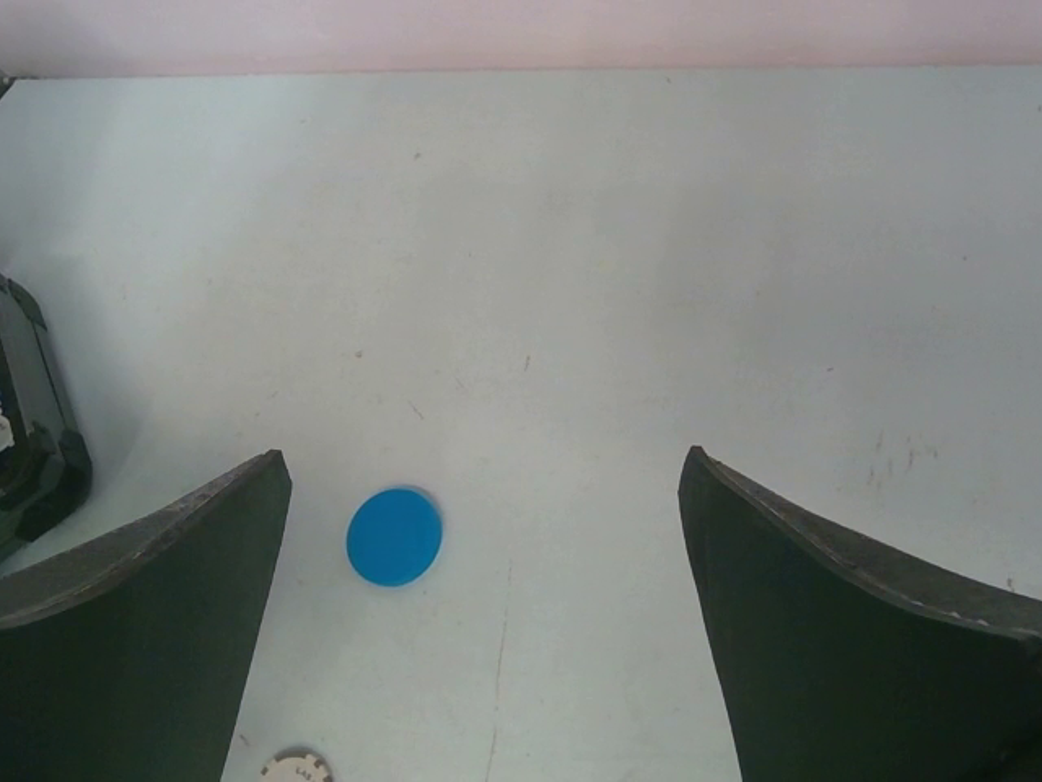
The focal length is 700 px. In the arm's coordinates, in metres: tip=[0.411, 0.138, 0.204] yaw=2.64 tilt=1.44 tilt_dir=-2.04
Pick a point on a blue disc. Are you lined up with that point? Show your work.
Blue disc: pixel (394, 538)
Where the gripper would land if lowered vertically: (604, 646)
Offset right in the image ≈ -0.101 m
Offset up in the image ≈ 0.057 m
Image right, in the arm's axes = (cos(yaw), sin(yaw)) = (cos(2.64), sin(2.64)) = (-0.877, 0.481)
Image up, in the arm's axes = (-sin(yaw), cos(yaw)) = (-0.481, -0.877)
Move = offset right × image right + offset up × image up = -0.101 × (-0.877, 0.481) + 0.057 × (-0.481, -0.877) = (0.061, -0.099) m
New position = tip + move = (0.411, 0.138) + (0.061, -0.099) = (0.472, 0.039) m
Length of the move = √(0.061² + (-0.099)²) = 0.116 m
Lined up (within 0.02 m)? 0.116 ≥ 0.02, so no
